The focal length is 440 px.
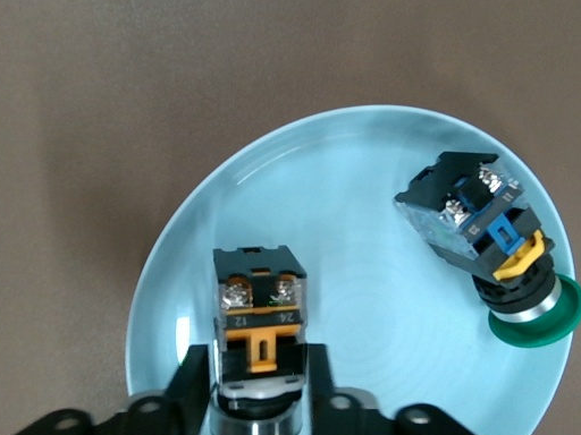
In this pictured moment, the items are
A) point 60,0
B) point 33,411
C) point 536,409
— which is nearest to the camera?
point 60,0

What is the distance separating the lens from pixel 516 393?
0.206 meters

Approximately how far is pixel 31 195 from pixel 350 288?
127 millimetres

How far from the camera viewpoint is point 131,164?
15.9 centimetres

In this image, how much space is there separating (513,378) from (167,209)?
0.572 ft

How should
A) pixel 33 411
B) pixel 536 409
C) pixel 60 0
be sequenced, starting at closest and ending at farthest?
pixel 60 0, pixel 33 411, pixel 536 409

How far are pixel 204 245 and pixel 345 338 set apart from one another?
0.073 meters

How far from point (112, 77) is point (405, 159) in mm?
114

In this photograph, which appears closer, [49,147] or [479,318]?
[49,147]

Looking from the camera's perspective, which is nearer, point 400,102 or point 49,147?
point 49,147

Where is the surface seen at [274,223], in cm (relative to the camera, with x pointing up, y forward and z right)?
(-0.2, 17.2, -0.6)

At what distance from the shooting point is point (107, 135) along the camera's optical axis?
155 mm

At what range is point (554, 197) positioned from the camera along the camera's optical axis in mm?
200

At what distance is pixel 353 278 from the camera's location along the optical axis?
185 millimetres

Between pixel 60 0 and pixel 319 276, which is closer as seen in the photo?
pixel 60 0

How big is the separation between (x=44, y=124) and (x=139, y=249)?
0.055m

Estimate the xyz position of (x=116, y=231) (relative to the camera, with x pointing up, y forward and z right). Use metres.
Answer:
(-0.005, 0.163, -0.065)

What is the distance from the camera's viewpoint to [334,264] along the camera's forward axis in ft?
0.596

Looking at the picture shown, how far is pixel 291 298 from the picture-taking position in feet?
0.478

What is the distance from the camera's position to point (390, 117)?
15.9 cm

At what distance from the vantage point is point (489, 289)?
17.1cm

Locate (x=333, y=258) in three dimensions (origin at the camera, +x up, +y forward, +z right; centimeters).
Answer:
(-1.7, 18.1, 1.7)

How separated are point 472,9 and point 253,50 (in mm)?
91
